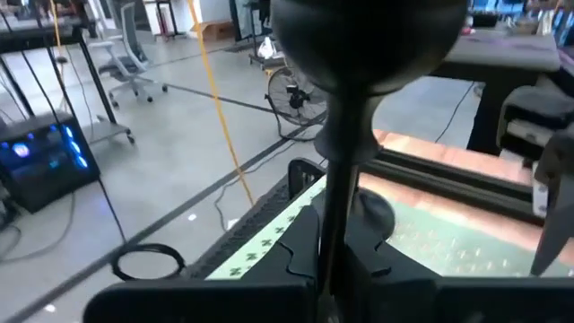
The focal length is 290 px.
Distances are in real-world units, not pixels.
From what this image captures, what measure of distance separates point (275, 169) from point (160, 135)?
1272mm

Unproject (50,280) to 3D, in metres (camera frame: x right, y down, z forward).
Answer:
(-1.142, 0.555, 1.373)

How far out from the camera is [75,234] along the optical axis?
1623 millimetres

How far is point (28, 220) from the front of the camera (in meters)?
1.745

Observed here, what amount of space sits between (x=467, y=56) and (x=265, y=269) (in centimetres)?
78.1

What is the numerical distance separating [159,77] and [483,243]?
4.532 meters

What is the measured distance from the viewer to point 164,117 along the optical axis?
301.3 cm

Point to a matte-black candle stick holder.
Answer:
(340, 170)

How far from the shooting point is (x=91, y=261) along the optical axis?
1.456 meters

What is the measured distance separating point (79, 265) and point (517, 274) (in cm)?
176.5

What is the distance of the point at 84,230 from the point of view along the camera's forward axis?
1.655 meters

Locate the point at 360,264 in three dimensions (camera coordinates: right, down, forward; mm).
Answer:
(16, 22, 63)

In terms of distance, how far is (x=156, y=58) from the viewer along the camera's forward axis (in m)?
4.827

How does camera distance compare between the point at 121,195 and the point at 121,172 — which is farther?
the point at 121,172

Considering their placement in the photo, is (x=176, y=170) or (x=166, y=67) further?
(x=166, y=67)

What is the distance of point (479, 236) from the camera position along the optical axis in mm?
386

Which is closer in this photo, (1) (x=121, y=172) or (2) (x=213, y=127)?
(1) (x=121, y=172)

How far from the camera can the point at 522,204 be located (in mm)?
411
